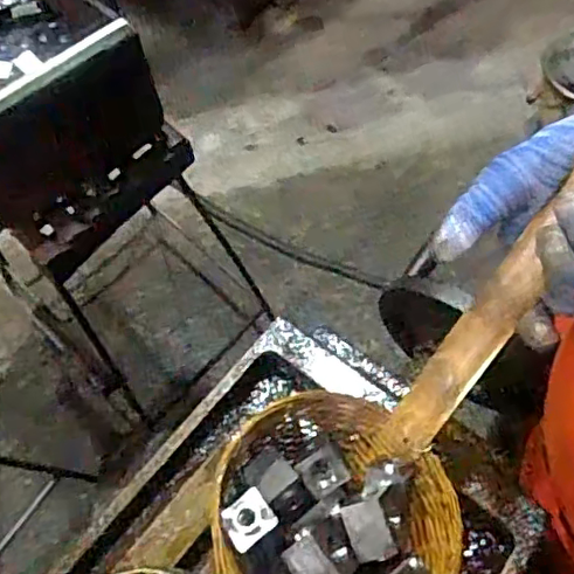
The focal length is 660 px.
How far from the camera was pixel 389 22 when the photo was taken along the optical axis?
6.193 feet

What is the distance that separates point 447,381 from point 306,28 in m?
1.682

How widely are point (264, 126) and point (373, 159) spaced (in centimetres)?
30.7

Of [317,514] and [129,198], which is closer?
[317,514]

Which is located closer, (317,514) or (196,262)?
(317,514)

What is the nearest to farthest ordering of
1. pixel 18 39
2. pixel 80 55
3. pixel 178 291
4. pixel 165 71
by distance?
pixel 80 55 < pixel 18 39 < pixel 178 291 < pixel 165 71

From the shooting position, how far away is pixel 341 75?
193.4cm

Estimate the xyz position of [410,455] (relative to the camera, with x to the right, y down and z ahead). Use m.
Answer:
(0.077, 0.102, 0.407)

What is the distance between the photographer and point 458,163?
1.614m

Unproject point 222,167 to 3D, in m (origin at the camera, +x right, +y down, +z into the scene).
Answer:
(-0.157, -0.307, 1.663)

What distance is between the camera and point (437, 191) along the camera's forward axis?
1.595 m

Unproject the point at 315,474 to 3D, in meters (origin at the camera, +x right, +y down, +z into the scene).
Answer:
(0.018, 0.110, 0.402)

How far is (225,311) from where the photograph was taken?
4.966 feet

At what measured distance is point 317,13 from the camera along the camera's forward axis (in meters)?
1.867

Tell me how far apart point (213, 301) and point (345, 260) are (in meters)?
0.319

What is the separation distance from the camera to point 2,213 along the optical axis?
789mm

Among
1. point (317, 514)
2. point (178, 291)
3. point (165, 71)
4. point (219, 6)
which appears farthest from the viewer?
point (219, 6)

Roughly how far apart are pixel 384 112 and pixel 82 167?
1.074 metres

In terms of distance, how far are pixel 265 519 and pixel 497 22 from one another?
1913 millimetres

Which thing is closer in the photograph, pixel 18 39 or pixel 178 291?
pixel 18 39

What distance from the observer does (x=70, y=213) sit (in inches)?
32.72

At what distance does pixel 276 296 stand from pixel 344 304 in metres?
0.153

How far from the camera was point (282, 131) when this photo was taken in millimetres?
1734
